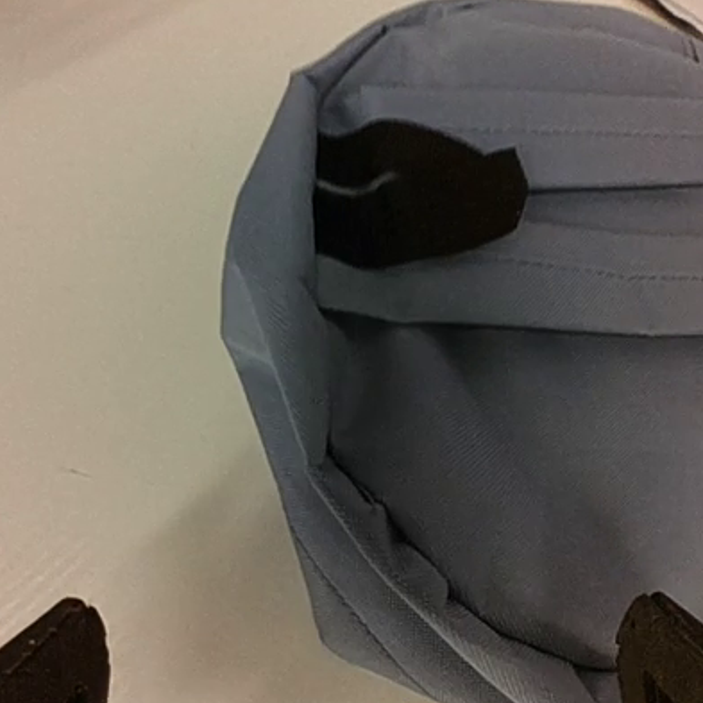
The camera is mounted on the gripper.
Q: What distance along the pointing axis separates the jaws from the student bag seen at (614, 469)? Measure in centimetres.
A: 8.8cm.
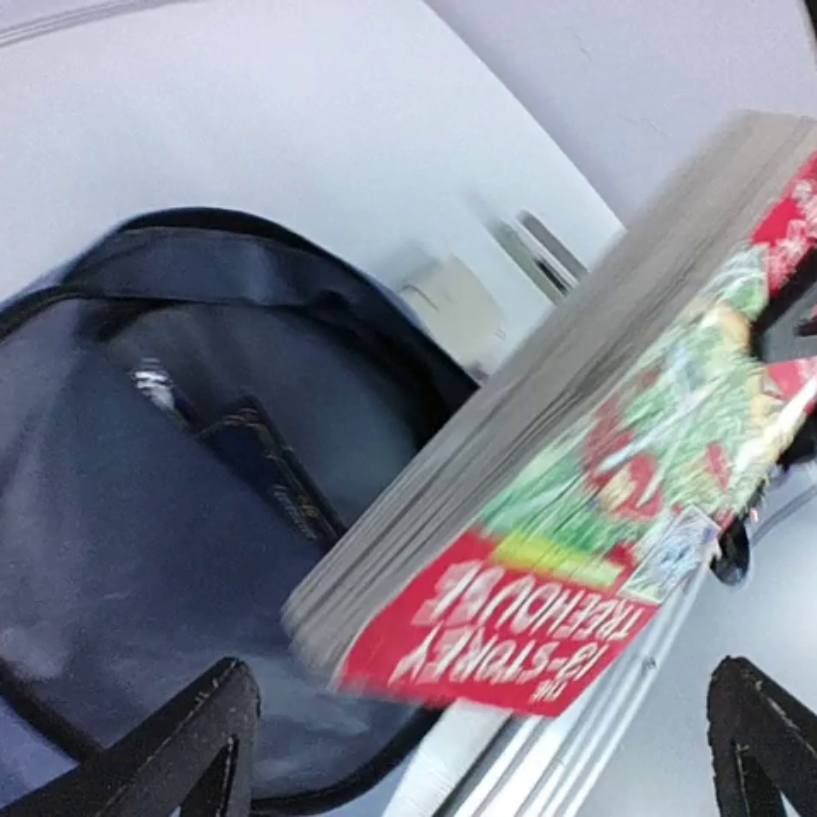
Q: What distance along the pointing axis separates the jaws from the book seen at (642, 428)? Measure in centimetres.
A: 7.2cm.
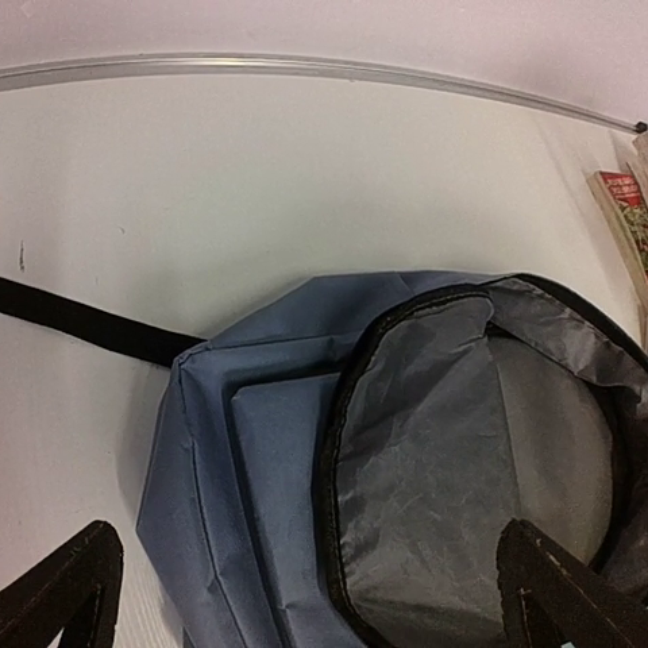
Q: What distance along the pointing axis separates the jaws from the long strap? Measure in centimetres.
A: 20.1cm.
